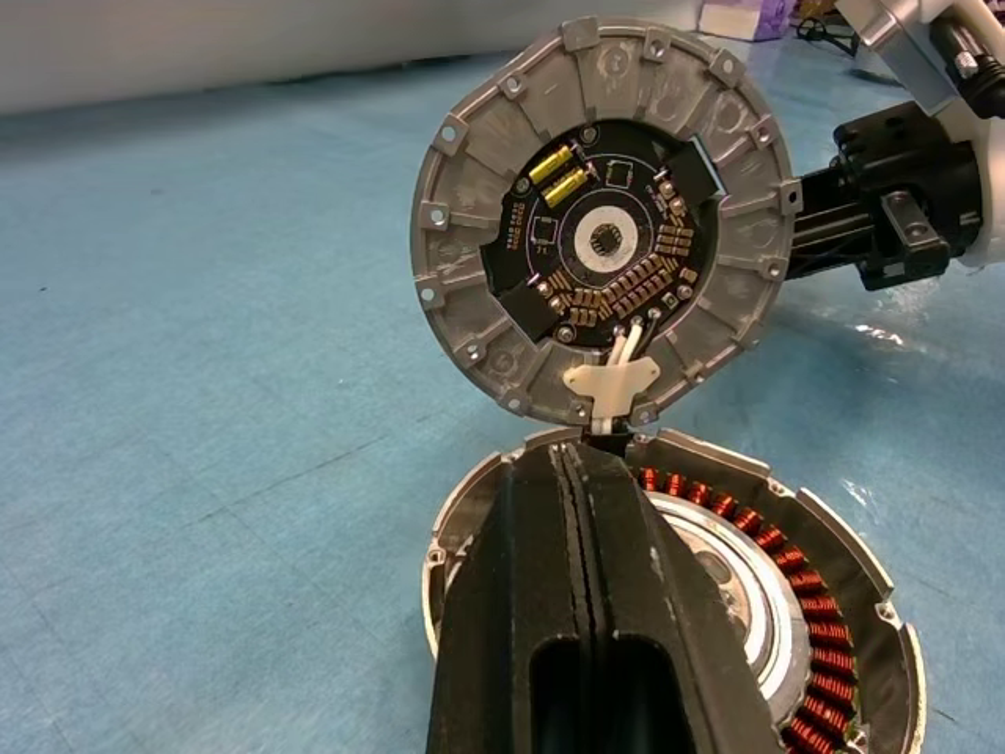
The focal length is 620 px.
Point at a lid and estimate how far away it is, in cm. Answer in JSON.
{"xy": [605, 212], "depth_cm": 14.3}
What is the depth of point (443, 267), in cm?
13.7
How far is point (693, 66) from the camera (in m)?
0.130
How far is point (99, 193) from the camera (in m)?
0.331
